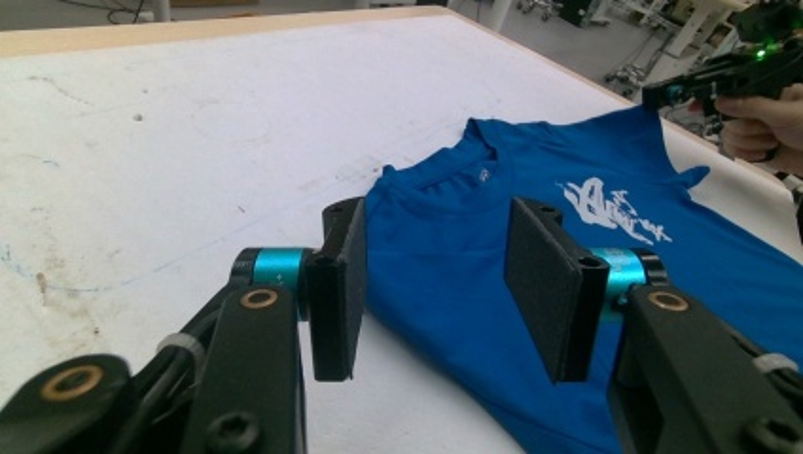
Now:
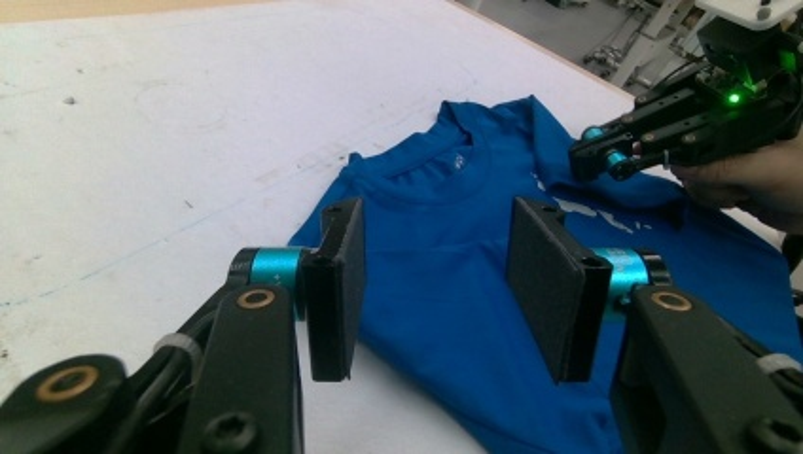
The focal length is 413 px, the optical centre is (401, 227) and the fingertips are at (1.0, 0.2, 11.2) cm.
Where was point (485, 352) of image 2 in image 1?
[510, 348]
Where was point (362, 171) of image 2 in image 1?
[395, 182]
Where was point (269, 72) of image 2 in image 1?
[309, 92]
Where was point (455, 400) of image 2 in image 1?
[483, 388]
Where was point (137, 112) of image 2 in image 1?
[194, 127]
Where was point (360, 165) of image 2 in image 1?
[393, 176]
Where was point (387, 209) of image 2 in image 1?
[418, 217]
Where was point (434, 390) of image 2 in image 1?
[463, 379]
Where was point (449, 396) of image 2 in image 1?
[477, 384]
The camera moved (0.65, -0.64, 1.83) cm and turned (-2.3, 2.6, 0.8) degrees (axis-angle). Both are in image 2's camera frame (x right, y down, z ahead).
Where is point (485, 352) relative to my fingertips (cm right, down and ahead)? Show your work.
Same point in image 1: (510, 348)
Lens distortion: small
Without the rotation = (510, 348) rotated by (2.3, -2.6, -0.8) degrees = (491, 328)
Shift in y = 328 - 352 = -24 px
Pixels from centre = 328 - 227 = 101 px
Depth = (focal length * move down - pixels from centre * move ahead) / shift = (413 * (-0.64) - 101 * 1.83) / (-24) = (-264.32 - 184.83) / (-24) = -449.15 / (-24) = 18.7 cm
Right of the camera = (x - centre x) * depth / focal length = (485 - 401) * 18.7 / 413 = 3.8 cm
Down from the camera = (y - centre y) * depth / focal length = (352 - 227) * 18.7 / 413 = 5.7 cm
Offset = (right, down, depth) - fingertips = (3.8, 5.7, 18.7) - (1.0, 0.2, 11.2) = (2.8, 5.5, 7.5) cm
Between the fingers? no
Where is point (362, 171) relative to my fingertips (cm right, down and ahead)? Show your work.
Same point in image 1: (395, 182)
Lens distortion: small
Without the rotation = (395, 182) rotated by (2.3, -2.6, -0.8) degrees = (375, 165)
Shift in x = 375 - 362 = 13 px
Pixels from centre = 375 - 401 = -26 px
Depth = (focal length * move right - pixels from centre * move ahead) / shift = (413 * 0.65 - (-26) * 1.83) / 13 = (268.45 - (-47.58)) / 13 = 316.03 / 13 = 24.3 cm
Right of the camera = (x - centre x) * depth / focal length = (362 - 401) * 24.3 / 413 = -2.3 cm
Down from the camera = (y - centre y) * depth / focal length = (171 - 227) * 24.3 / 413 = -3.3 cm
Offset = (right, down, depth) - fingertips = (-2.3, -3.3, 24.3) - (1.0, 0.2, 11.2) = (-3.3, -3.5, 13.1) cm
Between the fingers? no
